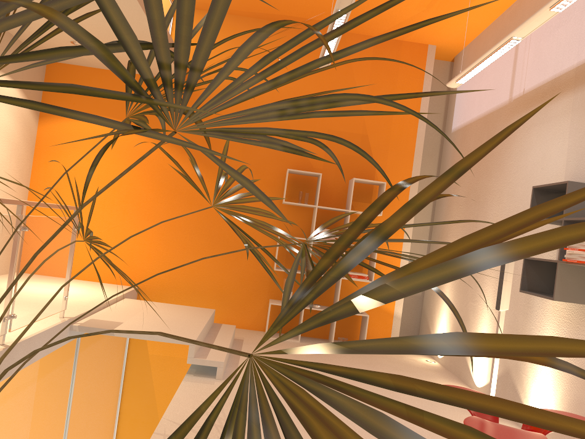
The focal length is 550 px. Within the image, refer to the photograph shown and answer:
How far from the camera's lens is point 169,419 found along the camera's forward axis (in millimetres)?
3455

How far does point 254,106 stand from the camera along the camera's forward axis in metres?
6.81

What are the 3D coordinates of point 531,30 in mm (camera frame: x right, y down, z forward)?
(1595, -1260, 3643)

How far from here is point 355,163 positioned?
686 cm

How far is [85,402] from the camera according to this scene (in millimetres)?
5262

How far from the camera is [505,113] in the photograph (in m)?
5.34

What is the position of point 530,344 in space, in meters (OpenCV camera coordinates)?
(0.27, 0.14, 0.61)

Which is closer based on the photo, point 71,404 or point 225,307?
point 71,404

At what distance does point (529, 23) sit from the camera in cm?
354

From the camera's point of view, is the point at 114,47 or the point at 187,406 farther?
the point at 187,406

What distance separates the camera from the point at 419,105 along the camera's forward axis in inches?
272

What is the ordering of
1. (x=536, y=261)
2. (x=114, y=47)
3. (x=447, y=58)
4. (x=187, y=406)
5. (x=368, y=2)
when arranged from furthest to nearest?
(x=447, y=58), (x=368, y=2), (x=536, y=261), (x=187, y=406), (x=114, y=47)

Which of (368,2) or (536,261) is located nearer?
(536,261)

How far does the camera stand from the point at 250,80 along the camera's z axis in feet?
3.30

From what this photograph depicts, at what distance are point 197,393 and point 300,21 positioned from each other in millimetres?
4663

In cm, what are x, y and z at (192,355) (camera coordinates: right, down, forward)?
(-82, 111, 445)

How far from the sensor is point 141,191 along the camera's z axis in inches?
265

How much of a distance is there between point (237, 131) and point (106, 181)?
592 centimetres

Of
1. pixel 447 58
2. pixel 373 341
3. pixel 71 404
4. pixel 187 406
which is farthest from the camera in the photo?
pixel 447 58

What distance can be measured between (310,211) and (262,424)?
6184 mm

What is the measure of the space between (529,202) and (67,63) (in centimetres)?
549

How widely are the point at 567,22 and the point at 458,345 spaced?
15.0 ft

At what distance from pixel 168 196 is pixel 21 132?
5.88 feet
